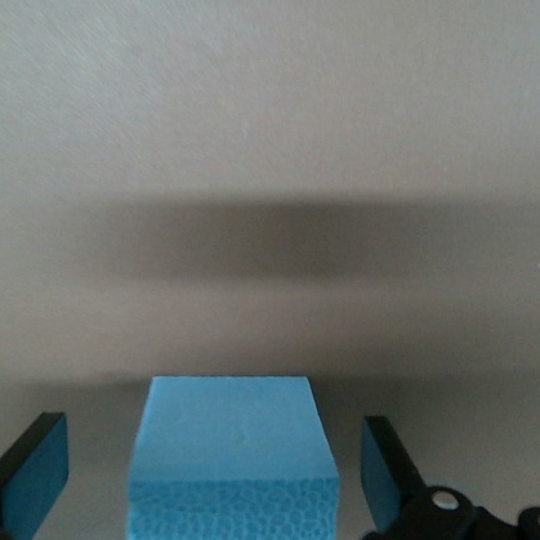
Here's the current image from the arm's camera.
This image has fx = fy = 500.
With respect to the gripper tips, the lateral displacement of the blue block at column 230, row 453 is 5 mm right.
